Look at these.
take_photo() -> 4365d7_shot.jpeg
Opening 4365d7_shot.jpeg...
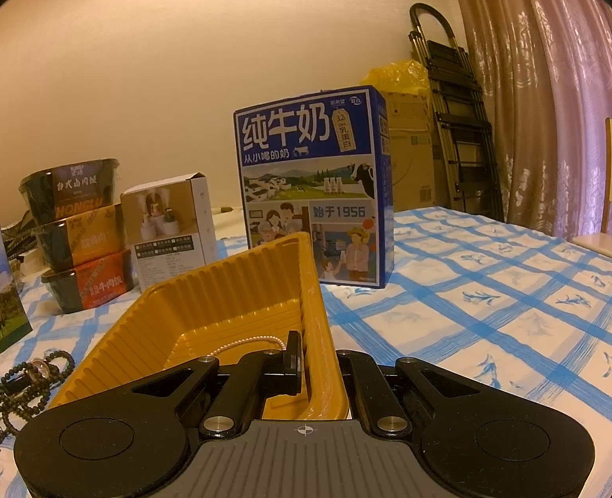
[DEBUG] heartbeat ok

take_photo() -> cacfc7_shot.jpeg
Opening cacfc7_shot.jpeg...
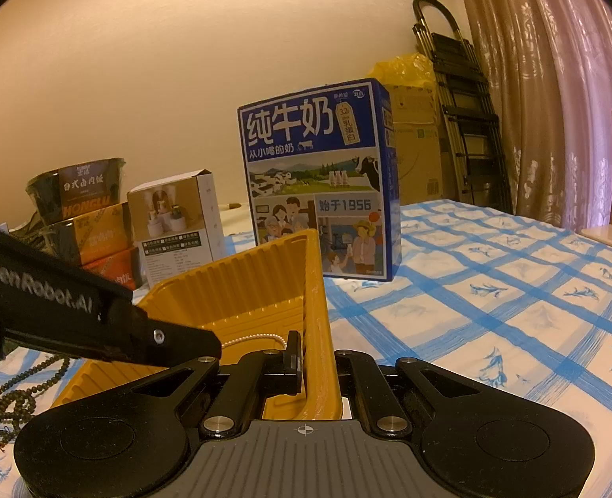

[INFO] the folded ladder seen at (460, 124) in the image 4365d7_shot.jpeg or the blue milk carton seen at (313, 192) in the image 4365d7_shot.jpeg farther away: the folded ladder
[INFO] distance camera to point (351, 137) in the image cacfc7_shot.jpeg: 37.4 cm
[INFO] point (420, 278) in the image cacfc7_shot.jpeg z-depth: 40.0 cm
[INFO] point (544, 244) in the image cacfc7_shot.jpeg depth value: 45.7 cm
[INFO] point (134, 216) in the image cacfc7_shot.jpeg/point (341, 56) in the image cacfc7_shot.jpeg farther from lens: point (341, 56) in the image cacfc7_shot.jpeg
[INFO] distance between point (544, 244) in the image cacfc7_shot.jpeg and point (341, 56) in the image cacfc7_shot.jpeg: 127.4 cm
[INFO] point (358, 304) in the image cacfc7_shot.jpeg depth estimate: 35.8 cm
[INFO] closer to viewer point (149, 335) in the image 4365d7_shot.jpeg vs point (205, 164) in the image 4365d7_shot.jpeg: point (149, 335) in the image 4365d7_shot.jpeg
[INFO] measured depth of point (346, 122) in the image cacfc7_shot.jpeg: 37.0 cm
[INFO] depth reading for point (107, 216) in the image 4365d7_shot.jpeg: 44.3 cm
